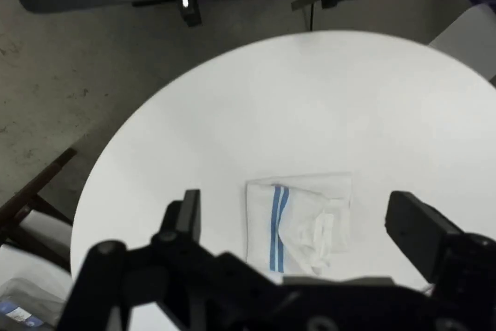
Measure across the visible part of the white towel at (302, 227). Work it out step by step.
Physical size ≈ 18.9 cm
Edge pixels: (246, 227), (349, 227)
Size in pixels = 349 - 246 = 103 px
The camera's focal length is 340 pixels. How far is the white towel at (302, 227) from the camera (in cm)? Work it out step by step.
Distance = focal length × physical size / size in pixels = 340 × 18.9 / 103 = 62.4 cm
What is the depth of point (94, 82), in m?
1.274
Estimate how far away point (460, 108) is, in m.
0.565
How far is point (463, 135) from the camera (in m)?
0.579
